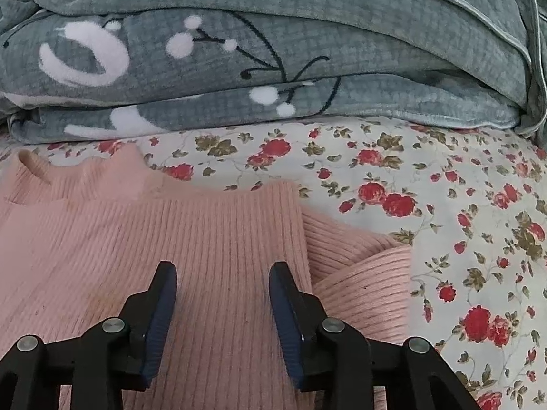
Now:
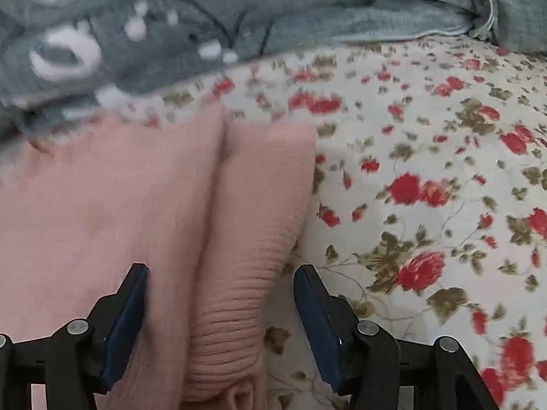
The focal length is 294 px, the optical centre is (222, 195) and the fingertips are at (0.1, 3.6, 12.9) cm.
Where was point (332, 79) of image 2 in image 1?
[400, 168]
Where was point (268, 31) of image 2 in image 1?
[336, 90]
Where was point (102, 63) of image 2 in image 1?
[126, 77]
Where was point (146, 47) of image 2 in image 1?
[187, 71]
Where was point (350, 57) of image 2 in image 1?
[417, 143]
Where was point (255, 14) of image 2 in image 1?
[324, 66]
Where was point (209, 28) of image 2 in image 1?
[269, 67]
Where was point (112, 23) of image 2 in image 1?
[151, 30]
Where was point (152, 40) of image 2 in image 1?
[197, 64]
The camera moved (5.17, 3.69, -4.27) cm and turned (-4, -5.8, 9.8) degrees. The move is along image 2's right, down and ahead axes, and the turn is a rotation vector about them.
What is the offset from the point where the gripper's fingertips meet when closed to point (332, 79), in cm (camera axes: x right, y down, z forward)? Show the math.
Match in image 1: (400, 168)
Lens distortion: too large to triangulate
Estimated depth ≈ 20.7 cm
Right of the camera ≈ 8.6 cm
Down from the camera ≈ -9.1 cm
From the fingertips = (right, down, depth) - fingertips = (8.6, -9.1, 20.7) - (0.1, 3.6, 12.9) = (8.5, -12.7, 7.8) cm
Would closing now pinch that exact spot? no
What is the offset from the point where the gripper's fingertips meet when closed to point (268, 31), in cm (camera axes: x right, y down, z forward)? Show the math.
Match in image 1: (336, 90)
Lens distortion: noticeable, but triangulation still works here
Without the rotation = (336, 90) rotated by (4, 5.8, -9.8) degrees = (353, 39)
Shift in x = 353 - 268 = 85 px
Pixels from centre = 353 - 222 = 131 px
Depth = (focal length * move right - pixels from centre * move ahead) / shift = (294 * 5.17 - 131 * (-4.27)) / 85 = (1519.98 - (-559.37)) / 85 = 2079.35 / 85 = 24.5 cm
Right of the camera ≈ 4.4 cm
Down from the camera ≈ -15.5 cm
From the fingertips = (right, down, depth) - fingertips = (4.4, -15.5, 24.5) - (0.1, 3.6, 12.9) = (4.3, -19.1, 11.6) cm
Would closing now pinch that exact spot? no
